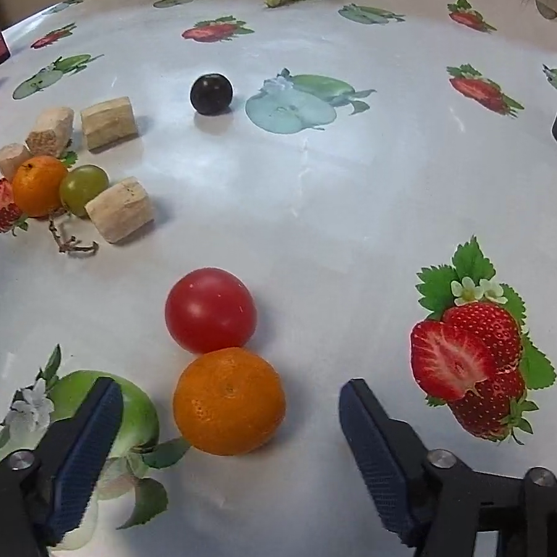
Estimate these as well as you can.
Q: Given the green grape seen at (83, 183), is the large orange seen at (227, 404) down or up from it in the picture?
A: Down.
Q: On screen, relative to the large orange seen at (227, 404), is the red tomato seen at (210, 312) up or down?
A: Up.
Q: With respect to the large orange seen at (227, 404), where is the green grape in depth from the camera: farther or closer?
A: Farther.
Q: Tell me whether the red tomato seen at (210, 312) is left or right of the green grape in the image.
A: Right.
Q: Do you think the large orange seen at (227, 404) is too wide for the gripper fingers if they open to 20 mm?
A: Yep.
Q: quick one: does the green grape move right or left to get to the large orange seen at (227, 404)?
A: Right.
